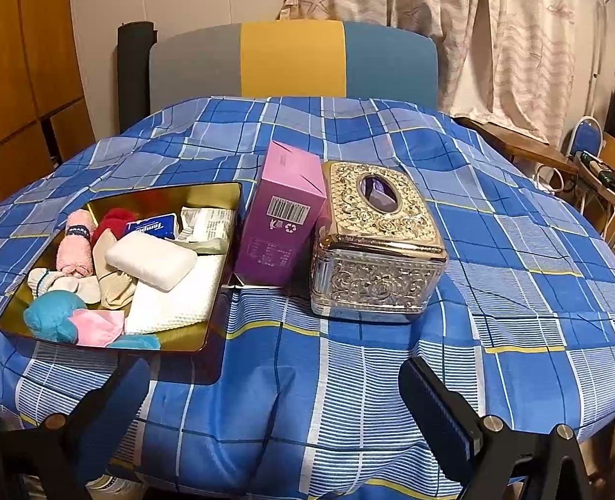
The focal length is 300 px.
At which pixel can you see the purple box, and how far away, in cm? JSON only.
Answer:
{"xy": [283, 216], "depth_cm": 26.4}

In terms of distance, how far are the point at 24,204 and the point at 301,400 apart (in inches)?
32.75

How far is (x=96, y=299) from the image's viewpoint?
286 millimetres

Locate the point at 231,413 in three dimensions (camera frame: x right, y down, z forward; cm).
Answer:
(-6.0, 13.4, 21.4)

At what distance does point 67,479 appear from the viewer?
0.110 ft

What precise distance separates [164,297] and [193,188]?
194mm

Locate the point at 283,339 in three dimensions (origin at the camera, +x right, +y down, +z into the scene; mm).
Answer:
(-20, 78, 254)

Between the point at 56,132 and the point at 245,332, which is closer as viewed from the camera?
the point at 245,332

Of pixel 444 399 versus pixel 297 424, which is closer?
pixel 444 399

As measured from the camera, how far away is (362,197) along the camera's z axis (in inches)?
11.08

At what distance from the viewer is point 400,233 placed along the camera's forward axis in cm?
24.8

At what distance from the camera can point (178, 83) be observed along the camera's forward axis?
37.07 inches

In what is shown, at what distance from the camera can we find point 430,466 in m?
0.18

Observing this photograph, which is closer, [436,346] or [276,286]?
[436,346]

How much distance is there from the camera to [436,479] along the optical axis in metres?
0.18

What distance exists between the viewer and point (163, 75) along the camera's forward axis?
92.6cm

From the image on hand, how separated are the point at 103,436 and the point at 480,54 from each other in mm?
1562

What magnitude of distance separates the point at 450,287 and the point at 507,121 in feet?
4.30
